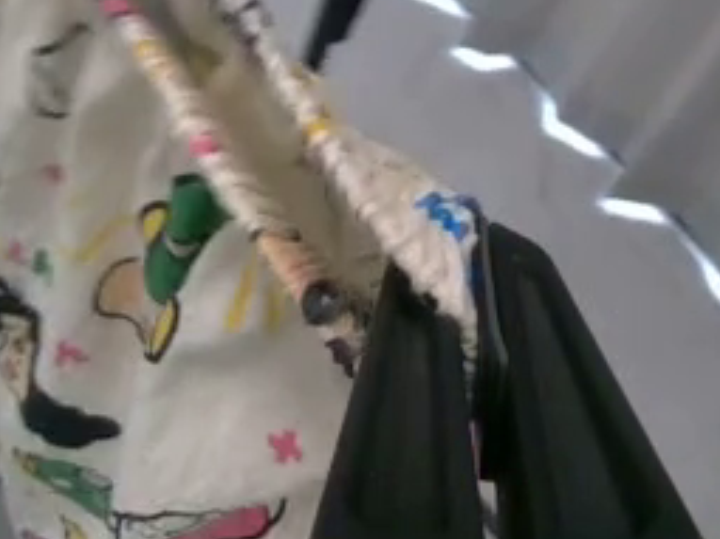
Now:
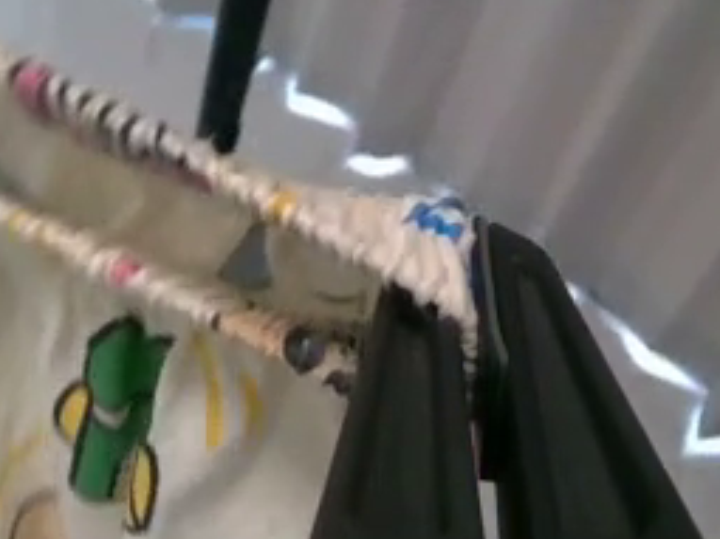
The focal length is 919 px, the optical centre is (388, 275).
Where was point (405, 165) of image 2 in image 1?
[511, 63]
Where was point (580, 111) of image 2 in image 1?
[697, 32]
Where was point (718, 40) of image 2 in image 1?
out of view
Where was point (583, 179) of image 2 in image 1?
[688, 102]
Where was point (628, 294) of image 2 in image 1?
[715, 226]
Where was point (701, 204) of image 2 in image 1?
out of view
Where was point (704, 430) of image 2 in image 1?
out of view
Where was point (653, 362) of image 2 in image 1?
out of view
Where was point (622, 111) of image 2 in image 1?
out of view
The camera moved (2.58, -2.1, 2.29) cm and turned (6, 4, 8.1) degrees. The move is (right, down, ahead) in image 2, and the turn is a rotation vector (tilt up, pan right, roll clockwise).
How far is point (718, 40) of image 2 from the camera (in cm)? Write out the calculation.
In image 1: out of view, so can't triangulate
Depth ≈ 128.7 cm
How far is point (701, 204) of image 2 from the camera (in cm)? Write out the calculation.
In image 1: out of view, so can't triangulate
Depth ≈ 143.2 cm
